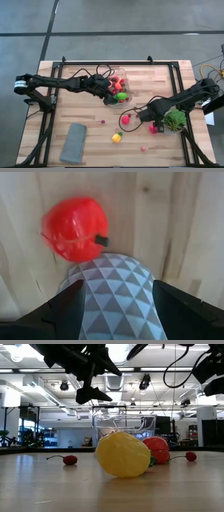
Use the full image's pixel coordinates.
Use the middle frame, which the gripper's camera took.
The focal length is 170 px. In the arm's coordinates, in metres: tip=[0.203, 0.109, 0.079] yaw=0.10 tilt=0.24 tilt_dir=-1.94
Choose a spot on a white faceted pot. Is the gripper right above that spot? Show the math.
White faceted pot: pixel (116, 303)
Going straight down, the gripper lands at: (126, 230)
Error right in the picture ≈ -0.004 m
Error up in the picture ≈ -0.025 m
Picture right, in the arm's axes = (cos(yaw), sin(yaw)) = (cos(0.10), sin(0.10)) = (0.995, 0.100)
Picture up, in the arm's axes = (-sin(yaw), cos(yaw)) = (-0.100, 0.995)
Move = error right × picture right + error up × picture up = -0.004 × (0.995, 0.100) + (-0.025) × (-0.100, 0.995) = (-0.001, -0.025) m
New position = tip + move = (0.203, 0.109) + (-0.001, -0.025) = (0.202, 0.084) m
Distance to move = √((-0.001)² + (-0.025)²) = 0.025 m
Lined up (within 0.02 m)? 0.025 ≥ 0.02, so no
